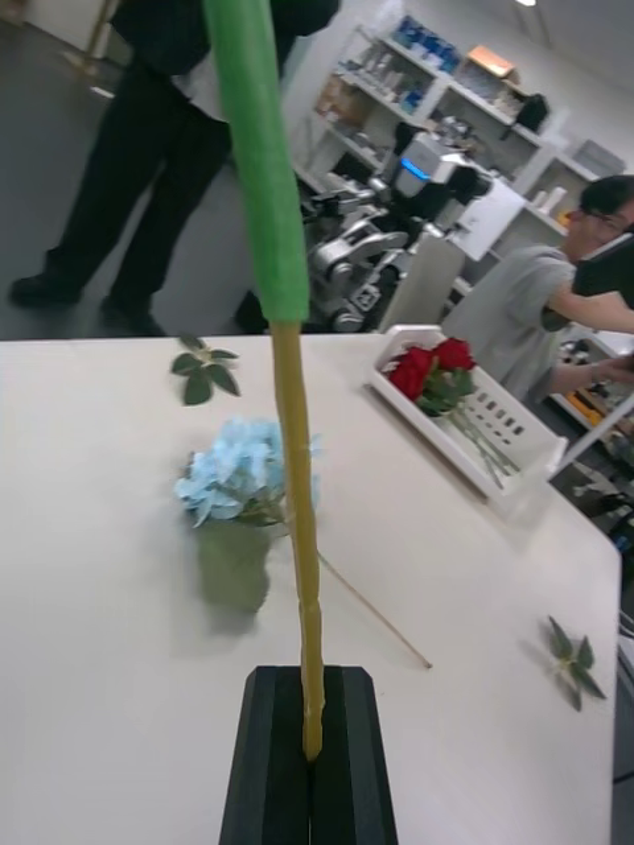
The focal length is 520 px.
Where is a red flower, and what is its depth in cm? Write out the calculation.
Location: (452, 353)
Opposite edges: (438, 363), (470, 349)
Size in pixels = √((470 - 438)² + (363 - 349)²) = 35 px
Real size ≈ 6.5 cm
Distance from the camera = focal length · real size / size in pixels = 520 · 6.5 / 35 = 96.6 cm
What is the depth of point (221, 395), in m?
0.66
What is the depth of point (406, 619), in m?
0.55
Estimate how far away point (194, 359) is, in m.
0.68
